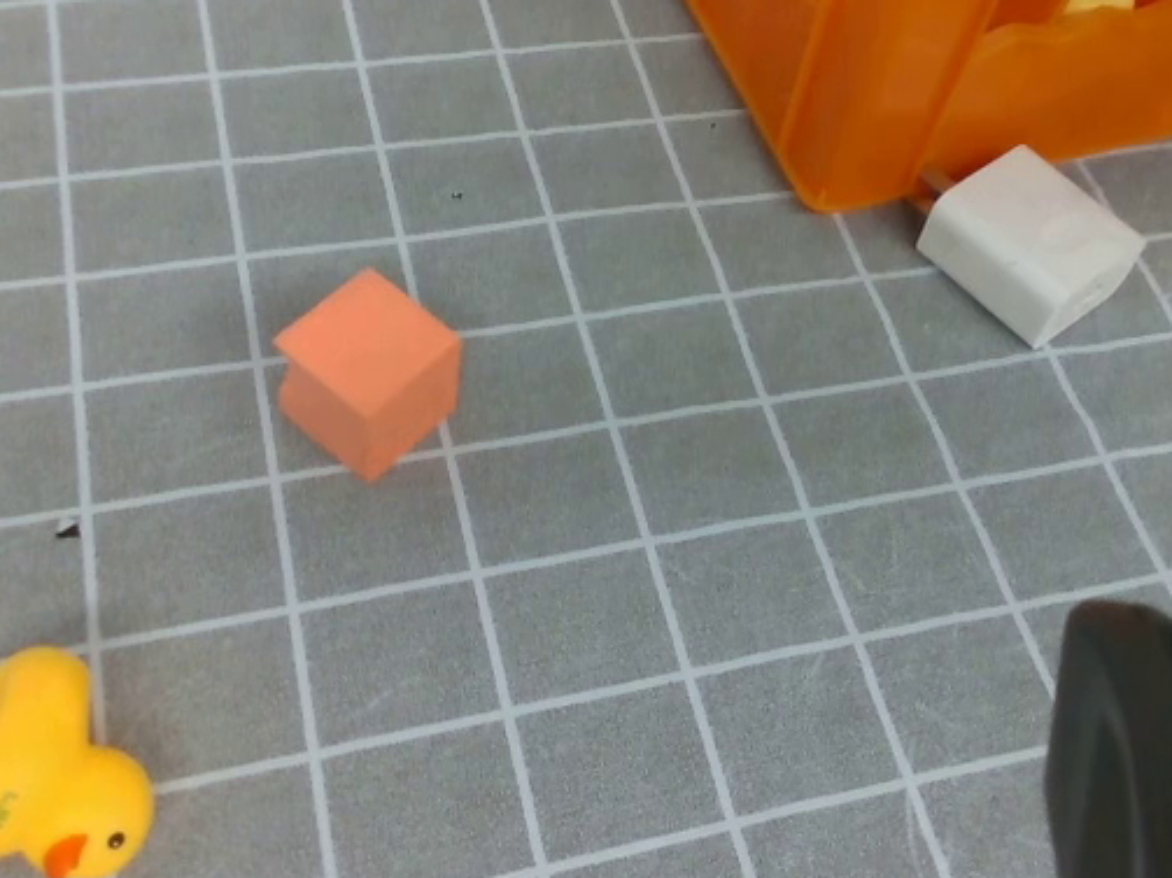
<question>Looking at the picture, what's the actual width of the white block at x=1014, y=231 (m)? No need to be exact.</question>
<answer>Looks like 0.06 metres.</answer>
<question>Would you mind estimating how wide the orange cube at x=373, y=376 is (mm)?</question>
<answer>I'd estimate 49 millimetres.</answer>
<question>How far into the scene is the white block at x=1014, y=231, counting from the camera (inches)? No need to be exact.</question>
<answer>It's about 18 inches away.</answer>
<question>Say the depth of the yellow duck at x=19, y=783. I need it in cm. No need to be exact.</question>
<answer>I'd estimate 30 centimetres.</answer>
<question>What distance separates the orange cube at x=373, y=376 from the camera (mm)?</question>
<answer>The camera is 377 millimetres from the orange cube at x=373, y=376.</answer>
